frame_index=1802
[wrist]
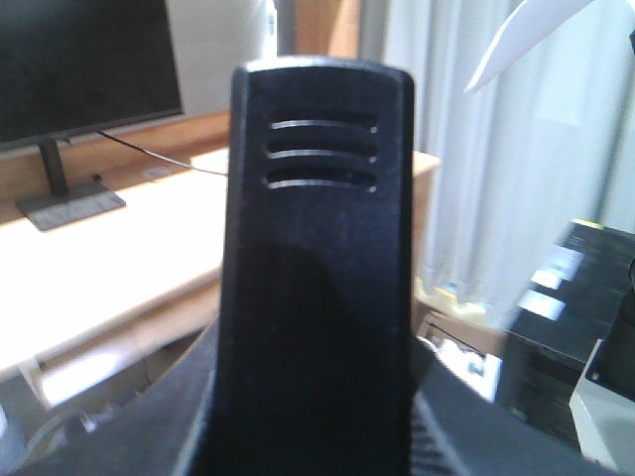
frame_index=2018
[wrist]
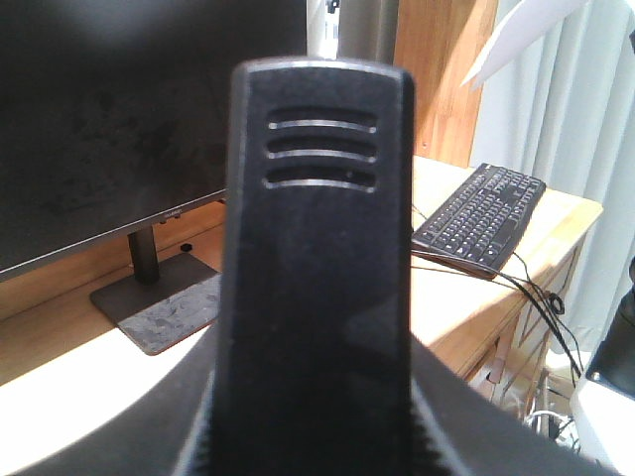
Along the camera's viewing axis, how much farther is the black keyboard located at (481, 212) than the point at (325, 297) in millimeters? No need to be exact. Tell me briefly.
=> Around 853mm, I think.
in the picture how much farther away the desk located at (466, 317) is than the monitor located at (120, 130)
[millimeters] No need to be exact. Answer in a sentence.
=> That's about 132mm.
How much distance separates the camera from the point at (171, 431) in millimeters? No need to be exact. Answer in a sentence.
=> It's 67mm away.
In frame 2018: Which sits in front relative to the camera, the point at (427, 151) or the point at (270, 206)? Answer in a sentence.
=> I'd say the point at (270, 206).
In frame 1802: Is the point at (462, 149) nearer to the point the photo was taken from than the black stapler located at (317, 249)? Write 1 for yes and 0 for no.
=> 0
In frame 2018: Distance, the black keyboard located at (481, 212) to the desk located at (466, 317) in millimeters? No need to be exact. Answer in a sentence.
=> I get 297mm.
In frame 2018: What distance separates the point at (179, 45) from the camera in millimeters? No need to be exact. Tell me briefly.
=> 589mm or so.
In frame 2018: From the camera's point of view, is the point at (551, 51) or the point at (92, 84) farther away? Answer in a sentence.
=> The point at (551, 51) is deeper.
